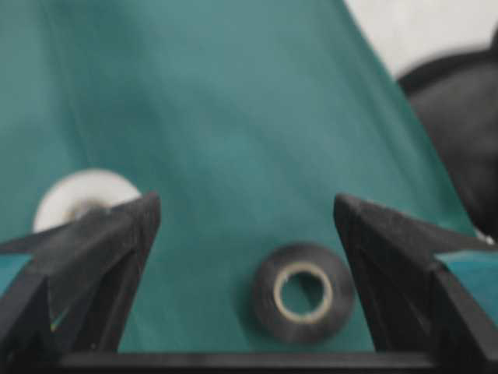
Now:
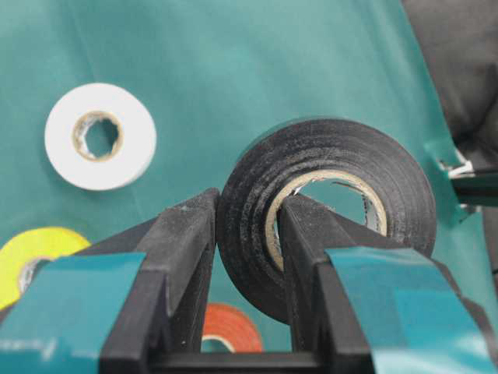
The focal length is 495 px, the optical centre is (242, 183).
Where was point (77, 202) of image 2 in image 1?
hidden
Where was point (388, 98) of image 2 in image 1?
[396, 179]
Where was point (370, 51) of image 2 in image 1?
[373, 133]
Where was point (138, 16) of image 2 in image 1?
[138, 108]
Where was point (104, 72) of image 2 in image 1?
[102, 162]
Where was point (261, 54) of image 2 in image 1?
[261, 139]
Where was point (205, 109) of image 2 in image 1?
[205, 196]
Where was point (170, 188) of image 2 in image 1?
[167, 280]
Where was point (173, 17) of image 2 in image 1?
[172, 107]
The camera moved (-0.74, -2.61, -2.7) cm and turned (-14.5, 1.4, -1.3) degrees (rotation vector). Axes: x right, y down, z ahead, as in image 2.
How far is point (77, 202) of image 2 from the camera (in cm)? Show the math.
In image 1: hidden, so can't triangulate
Estimated depth: about 38.0 cm
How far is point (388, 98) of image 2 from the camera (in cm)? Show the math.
In image 1: (396, 179)
Lens distortion: small
With the camera's turn undone = (396, 179) rotated by (14.5, -1.4, 1.3) degrees = (389, 55)
Shift in y = 55 - 98 = -43 px
Pixels from centre = 55 - 183 = -128 px
Depth = (focal length * move down - pixels from centre * move ahead) / shift = (495 * (-2.61) - (-128) * (-2.7)) / (-43) = (-1291.95 - 345.6) / (-43) = -1637.55 / (-43) = 38.1 cm
